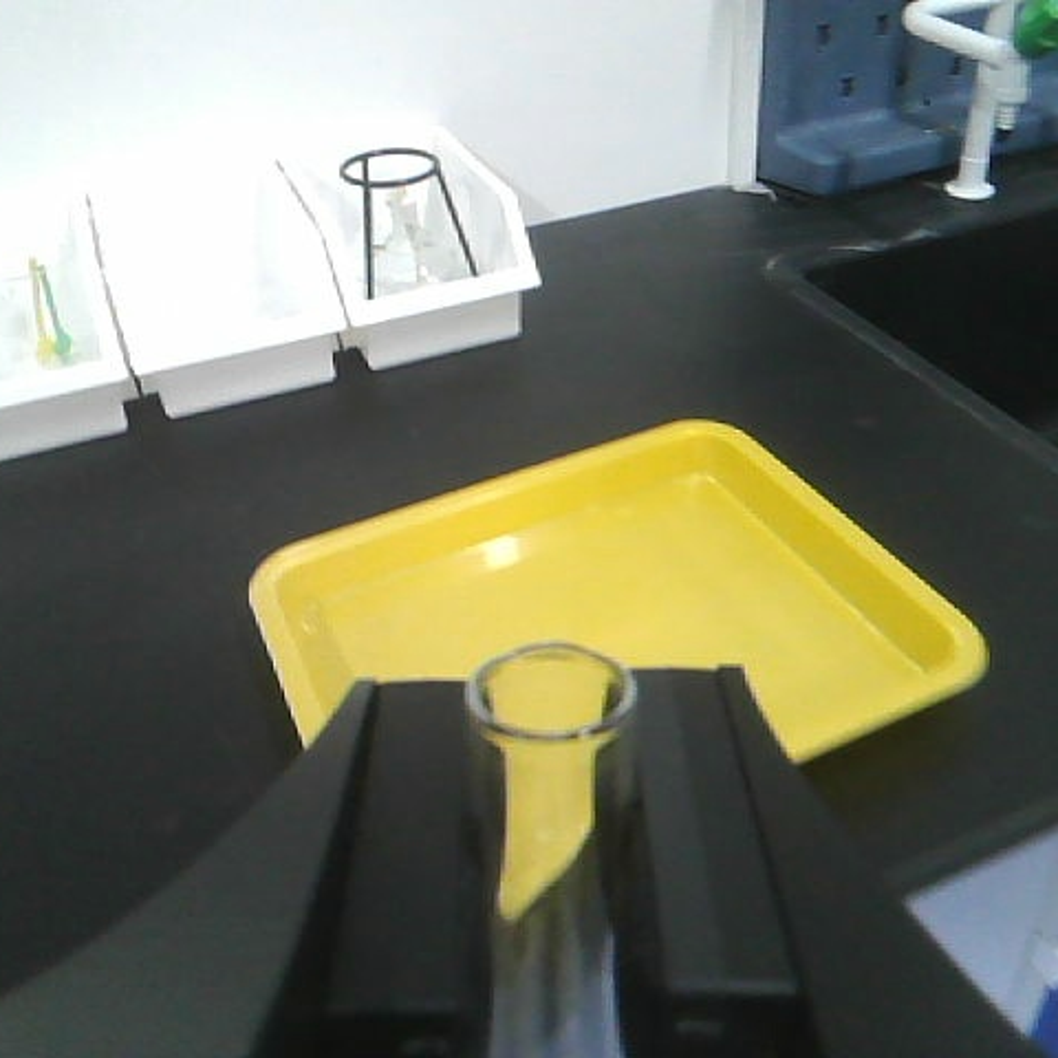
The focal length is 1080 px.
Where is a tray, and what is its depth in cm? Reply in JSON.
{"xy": [666, 545], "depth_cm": 67.7}
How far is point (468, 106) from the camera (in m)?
1.01
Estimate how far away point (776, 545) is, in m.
0.67
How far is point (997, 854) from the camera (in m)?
0.51
